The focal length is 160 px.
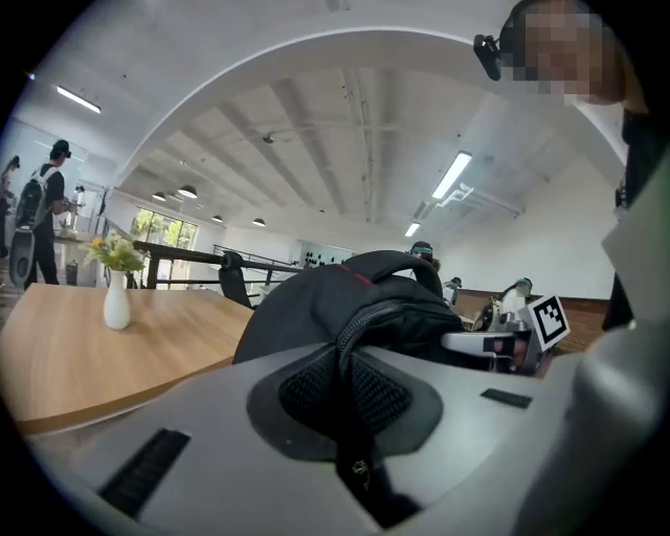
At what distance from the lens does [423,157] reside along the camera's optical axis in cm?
235.2

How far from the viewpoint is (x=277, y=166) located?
4.047m

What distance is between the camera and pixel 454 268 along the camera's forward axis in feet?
14.015

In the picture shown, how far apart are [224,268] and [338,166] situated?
3.715 metres

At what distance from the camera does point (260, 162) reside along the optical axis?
12.962 ft

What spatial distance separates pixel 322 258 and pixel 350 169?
12.591 feet

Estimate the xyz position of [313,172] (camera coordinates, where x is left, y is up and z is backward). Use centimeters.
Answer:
(68.8, 279.5, -420.7)

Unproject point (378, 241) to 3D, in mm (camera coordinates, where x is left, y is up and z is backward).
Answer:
(-1642, 1045, -6137)

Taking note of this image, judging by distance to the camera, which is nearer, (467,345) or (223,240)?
(467,345)

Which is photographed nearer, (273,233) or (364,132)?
(364,132)

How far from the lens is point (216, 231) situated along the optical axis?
6.466 meters

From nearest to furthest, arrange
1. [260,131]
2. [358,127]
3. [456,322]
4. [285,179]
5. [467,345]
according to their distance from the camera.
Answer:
[467,345], [456,322], [358,127], [260,131], [285,179]

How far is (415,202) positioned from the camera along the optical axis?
12.920 feet

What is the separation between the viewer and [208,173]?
4.069 meters

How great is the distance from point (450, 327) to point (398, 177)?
3.842m

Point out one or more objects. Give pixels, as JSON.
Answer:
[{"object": "bag", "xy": [347, 309]}, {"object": "strap", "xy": [351, 414]}]

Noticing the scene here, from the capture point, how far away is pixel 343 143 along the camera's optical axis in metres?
2.771

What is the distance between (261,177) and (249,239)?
2.856 m
